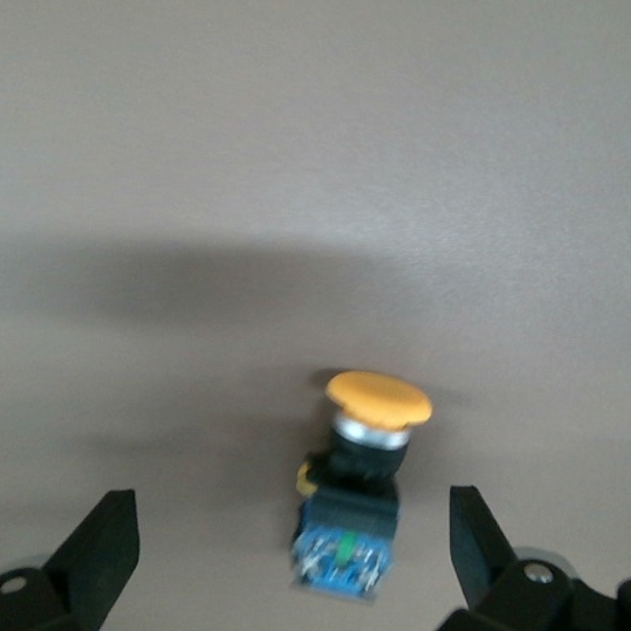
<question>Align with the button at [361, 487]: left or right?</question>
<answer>right</answer>
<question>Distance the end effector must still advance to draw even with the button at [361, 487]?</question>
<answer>about 1.2 in</answer>
